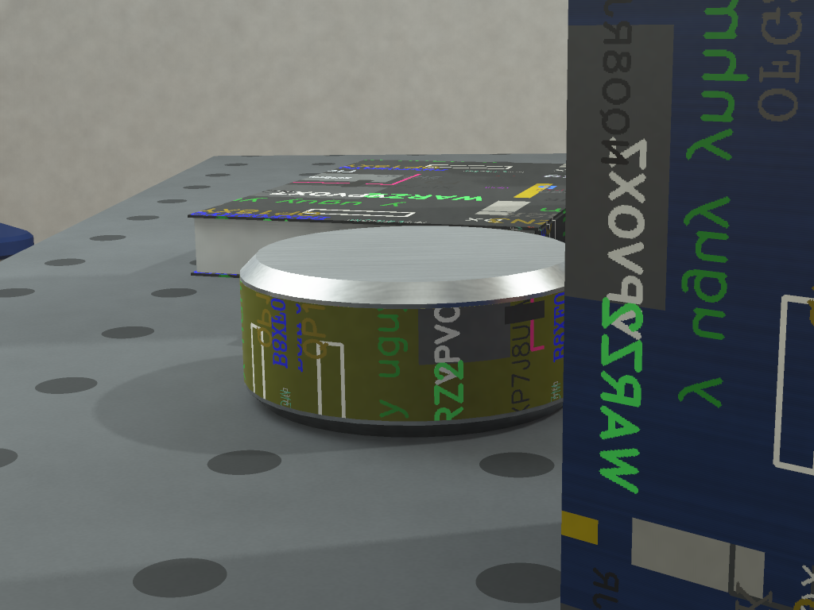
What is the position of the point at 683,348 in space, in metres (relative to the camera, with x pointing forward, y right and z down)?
(0.169, 0.036, 0.006)

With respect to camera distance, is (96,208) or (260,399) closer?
(260,399)

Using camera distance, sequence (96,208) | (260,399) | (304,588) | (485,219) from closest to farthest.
1. (304,588)
2. (260,399)
3. (485,219)
4. (96,208)

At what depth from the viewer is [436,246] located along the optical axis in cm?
31.8

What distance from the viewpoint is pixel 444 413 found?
27.8 cm

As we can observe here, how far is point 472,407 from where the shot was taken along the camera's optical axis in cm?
28.0

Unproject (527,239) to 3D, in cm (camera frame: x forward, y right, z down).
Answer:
(32.7, 3.1, -1.7)

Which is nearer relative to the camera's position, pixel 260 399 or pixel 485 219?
pixel 260 399

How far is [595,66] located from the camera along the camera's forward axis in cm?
17.0

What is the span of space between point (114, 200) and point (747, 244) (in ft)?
13.32

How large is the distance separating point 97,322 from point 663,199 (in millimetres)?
264

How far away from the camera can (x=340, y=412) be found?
281 mm

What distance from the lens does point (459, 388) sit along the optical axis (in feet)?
0.91

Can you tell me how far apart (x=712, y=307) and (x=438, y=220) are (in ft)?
0.92

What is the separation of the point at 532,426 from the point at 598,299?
11.7 centimetres

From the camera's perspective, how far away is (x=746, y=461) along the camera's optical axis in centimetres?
16.6

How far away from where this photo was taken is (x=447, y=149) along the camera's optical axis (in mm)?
3934

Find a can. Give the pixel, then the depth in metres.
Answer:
[406,330], 0.274 metres
